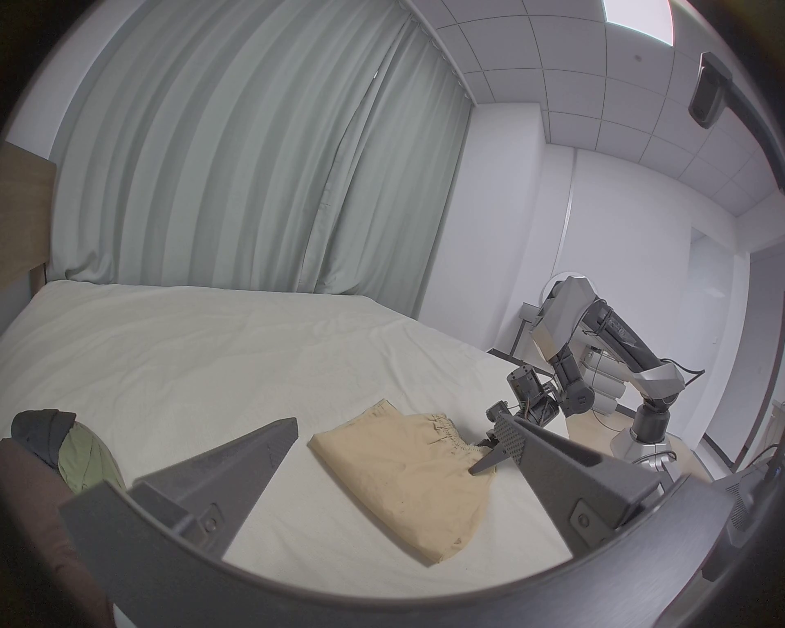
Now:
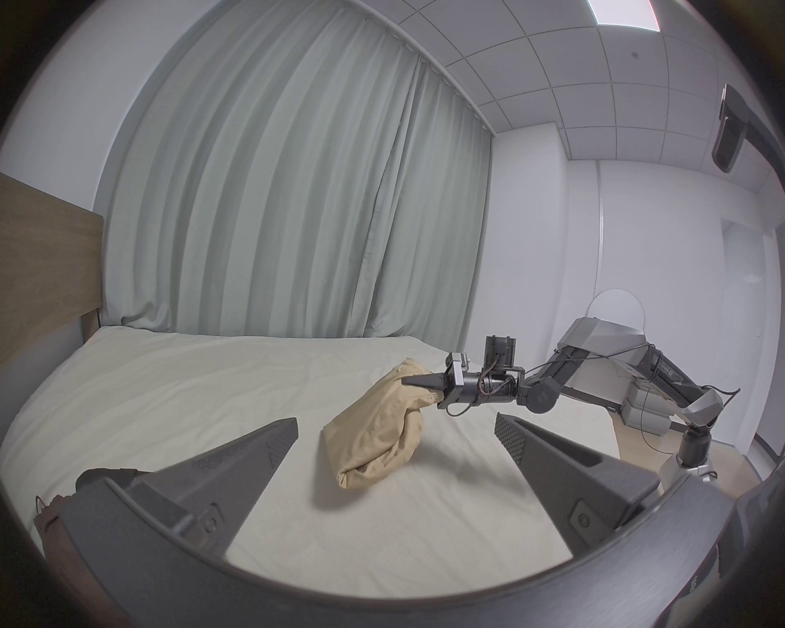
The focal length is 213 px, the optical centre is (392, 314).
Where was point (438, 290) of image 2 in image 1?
[396, 252]
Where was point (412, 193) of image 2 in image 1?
[378, 147]
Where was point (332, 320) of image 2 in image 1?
[282, 272]
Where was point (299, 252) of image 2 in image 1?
[249, 198]
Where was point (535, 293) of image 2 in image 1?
[494, 264]
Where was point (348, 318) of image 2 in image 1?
[299, 272]
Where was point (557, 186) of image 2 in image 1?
[530, 164]
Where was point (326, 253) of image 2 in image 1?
[279, 200]
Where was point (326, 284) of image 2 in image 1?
[277, 234]
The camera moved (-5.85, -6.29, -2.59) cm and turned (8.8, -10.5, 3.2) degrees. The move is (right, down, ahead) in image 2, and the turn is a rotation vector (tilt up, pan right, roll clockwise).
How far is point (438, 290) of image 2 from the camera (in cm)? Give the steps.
Same point in image 1: (396, 252)
Lens distortion: small
With the camera's turn undone = (396, 252) rotated by (-8.8, 10.5, -3.2) degrees = (432, 284)
Shift in x = 432 − 438 = -6 px, too small to triangulate
Depth ≈ 185.4 cm
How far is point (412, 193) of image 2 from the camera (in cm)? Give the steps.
Same point in image 1: (378, 147)
Lens distortion: too large to triangulate
Depth ≈ 141.0 cm
